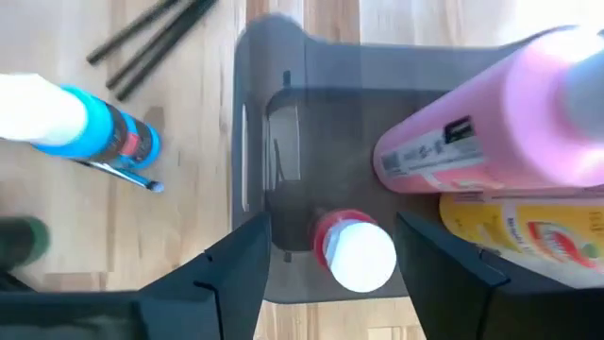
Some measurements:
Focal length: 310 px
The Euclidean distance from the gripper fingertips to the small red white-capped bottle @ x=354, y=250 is 0.018 metres.
